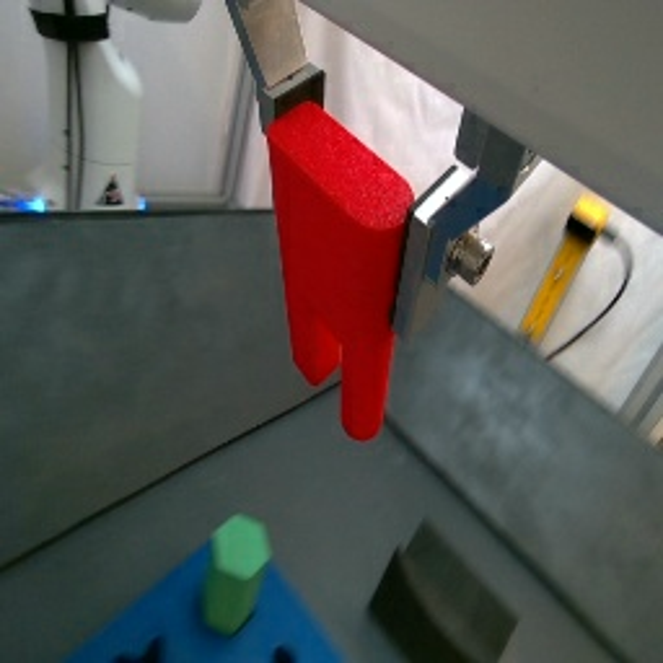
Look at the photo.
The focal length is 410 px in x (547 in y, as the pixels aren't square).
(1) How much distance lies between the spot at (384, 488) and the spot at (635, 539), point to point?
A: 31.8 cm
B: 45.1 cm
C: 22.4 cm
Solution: A: 31.8 cm
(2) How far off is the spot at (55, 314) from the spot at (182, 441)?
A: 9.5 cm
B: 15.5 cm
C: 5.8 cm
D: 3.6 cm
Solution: B: 15.5 cm
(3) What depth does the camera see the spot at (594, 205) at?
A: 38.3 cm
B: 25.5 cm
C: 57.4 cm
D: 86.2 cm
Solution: C: 57.4 cm
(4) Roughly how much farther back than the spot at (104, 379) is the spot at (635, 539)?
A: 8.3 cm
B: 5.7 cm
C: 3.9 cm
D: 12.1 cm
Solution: D: 12.1 cm
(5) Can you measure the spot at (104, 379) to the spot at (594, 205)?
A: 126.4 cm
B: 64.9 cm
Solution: B: 64.9 cm
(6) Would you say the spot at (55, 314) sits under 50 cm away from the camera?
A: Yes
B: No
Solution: A: Yes
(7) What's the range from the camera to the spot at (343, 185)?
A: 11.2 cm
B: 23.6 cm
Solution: A: 11.2 cm
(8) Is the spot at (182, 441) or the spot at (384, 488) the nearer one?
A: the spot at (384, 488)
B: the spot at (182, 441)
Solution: B: the spot at (182, 441)
